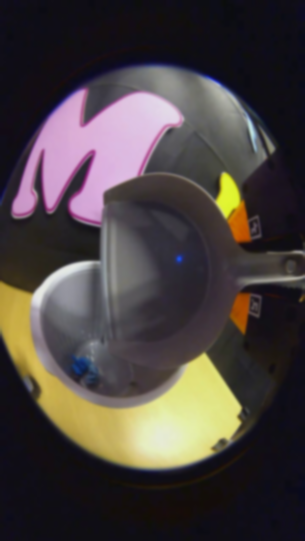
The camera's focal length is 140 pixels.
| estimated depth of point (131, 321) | 0.146 m. |
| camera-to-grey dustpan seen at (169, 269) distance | 0.150 m. |
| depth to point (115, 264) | 0.146 m. |
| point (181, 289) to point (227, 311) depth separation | 0.053 m. |
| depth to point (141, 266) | 0.149 m. |
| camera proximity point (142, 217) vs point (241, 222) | Point (241, 222). |
